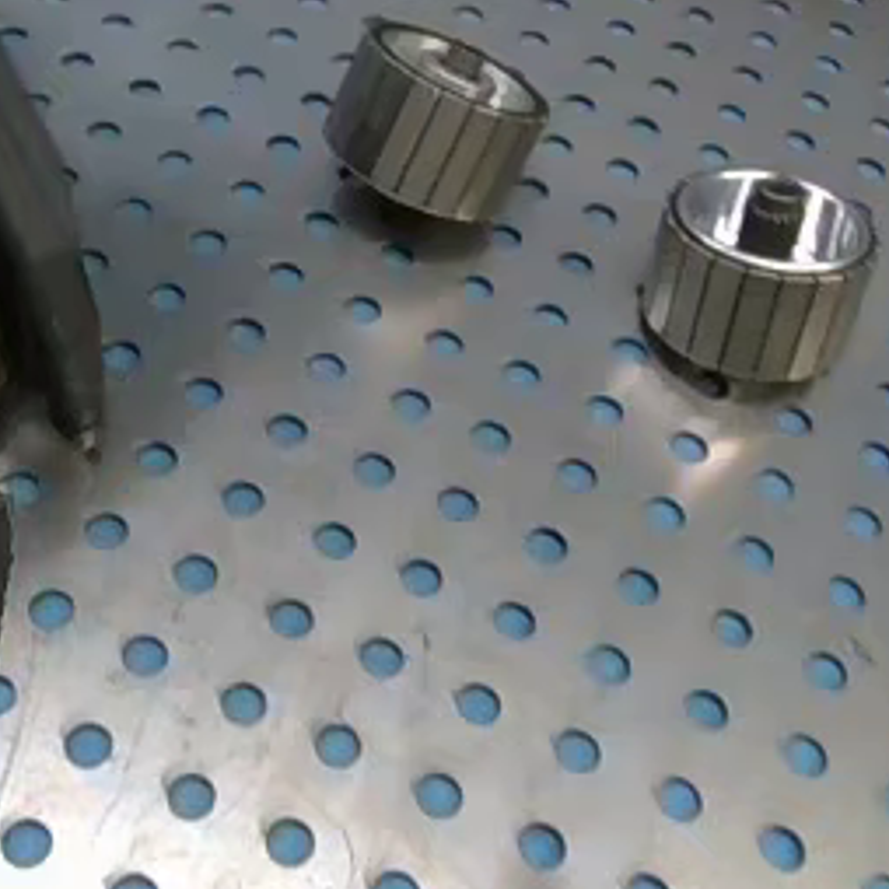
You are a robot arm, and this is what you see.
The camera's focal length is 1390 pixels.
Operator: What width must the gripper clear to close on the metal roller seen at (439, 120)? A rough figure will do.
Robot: 0.03m.
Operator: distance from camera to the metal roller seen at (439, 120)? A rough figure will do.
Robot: 0.24m.
